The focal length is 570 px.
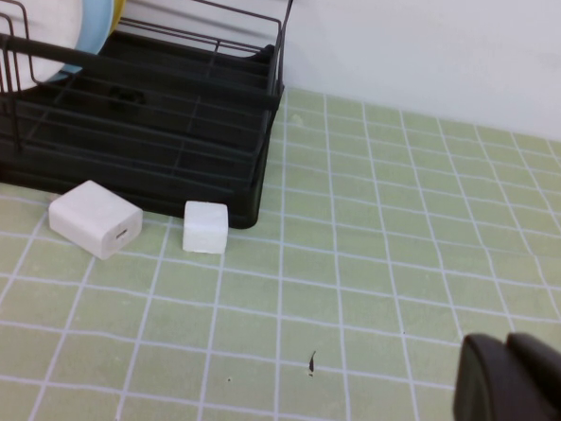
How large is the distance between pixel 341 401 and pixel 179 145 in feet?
0.90

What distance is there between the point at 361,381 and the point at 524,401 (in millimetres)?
359

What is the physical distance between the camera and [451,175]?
67.0 cm

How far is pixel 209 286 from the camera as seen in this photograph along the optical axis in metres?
0.46

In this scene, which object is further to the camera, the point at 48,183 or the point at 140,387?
the point at 48,183

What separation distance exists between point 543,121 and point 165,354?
0.60 metres

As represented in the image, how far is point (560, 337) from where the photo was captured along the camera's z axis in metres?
0.52

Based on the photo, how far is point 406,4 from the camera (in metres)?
0.68

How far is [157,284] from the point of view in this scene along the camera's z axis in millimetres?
445

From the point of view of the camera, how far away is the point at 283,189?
0.57 meters

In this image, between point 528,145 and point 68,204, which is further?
point 528,145

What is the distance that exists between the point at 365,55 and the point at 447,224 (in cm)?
24.5

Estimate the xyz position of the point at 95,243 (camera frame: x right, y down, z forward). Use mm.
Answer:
(-143, 26, 442)

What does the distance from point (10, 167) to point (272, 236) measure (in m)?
0.23

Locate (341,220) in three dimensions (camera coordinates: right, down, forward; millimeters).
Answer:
(59, 10, 560)

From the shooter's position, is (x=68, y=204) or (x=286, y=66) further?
(x=286, y=66)

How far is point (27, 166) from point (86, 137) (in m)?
0.06

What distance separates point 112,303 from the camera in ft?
1.38

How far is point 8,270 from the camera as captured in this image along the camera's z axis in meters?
0.42

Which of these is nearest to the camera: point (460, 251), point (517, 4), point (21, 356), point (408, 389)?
point (21, 356)

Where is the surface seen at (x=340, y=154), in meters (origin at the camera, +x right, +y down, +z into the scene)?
(0.067, -0.062, 0.642)

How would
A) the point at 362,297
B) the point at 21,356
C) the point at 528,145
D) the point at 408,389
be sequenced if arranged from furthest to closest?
the point at 528,145 → the point at 362,297 → the point at 408,389 → the point at 21,356

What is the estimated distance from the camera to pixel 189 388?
0.39m
